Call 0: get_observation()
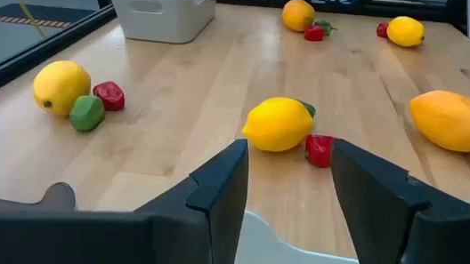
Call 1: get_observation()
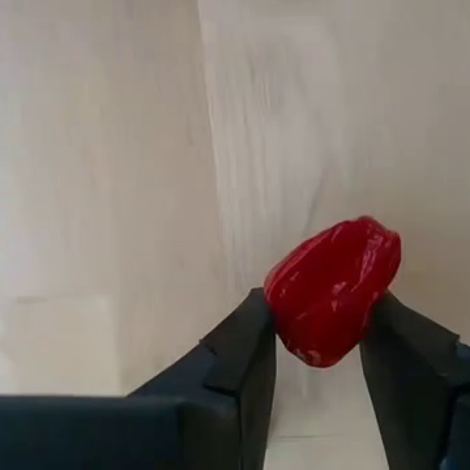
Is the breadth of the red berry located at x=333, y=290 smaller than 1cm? nope
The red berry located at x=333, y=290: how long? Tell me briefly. That's around 3.5cm.
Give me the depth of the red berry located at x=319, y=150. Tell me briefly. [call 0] Roughly 26.5cm.
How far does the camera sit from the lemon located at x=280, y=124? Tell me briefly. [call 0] The camera is 26.1cm from the lemon located at x=280, y=124.
